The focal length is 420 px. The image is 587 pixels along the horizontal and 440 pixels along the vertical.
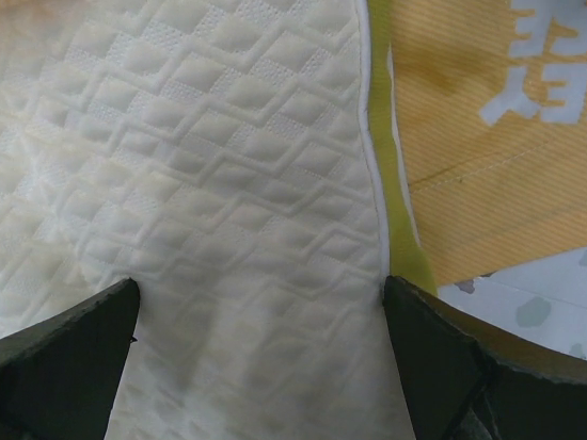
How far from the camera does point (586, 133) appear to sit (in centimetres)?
16.5

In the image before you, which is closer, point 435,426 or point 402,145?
point 435,426

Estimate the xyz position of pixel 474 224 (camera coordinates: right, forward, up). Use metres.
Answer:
(0.073, 0.170, -0.002)

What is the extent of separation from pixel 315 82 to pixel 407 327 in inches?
3.15

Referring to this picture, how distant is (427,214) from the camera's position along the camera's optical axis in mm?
169

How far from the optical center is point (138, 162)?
0.14 m

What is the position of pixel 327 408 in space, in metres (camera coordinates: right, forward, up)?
(0.012, 0.149, -0.068)

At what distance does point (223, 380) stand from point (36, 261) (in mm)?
79

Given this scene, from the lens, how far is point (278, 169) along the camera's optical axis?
13.6 centimetres

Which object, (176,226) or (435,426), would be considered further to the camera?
(176,226)

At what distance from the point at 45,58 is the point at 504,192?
17.4 centimetres

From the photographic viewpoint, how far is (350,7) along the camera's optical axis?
12.4 cm

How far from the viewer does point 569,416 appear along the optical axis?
57 millimetres

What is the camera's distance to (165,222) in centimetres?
13.9

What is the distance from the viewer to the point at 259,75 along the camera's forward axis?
0.13m

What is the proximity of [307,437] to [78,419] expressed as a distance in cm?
8.1

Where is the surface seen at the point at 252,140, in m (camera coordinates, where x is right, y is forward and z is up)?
(-0.013, 0.133, 0.026)

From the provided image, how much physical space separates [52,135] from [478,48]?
15.6 cm

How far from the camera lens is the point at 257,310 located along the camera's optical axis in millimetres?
145

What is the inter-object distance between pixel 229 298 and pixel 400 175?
7.5 centimetres

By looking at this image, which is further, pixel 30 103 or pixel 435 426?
pixel 30 103
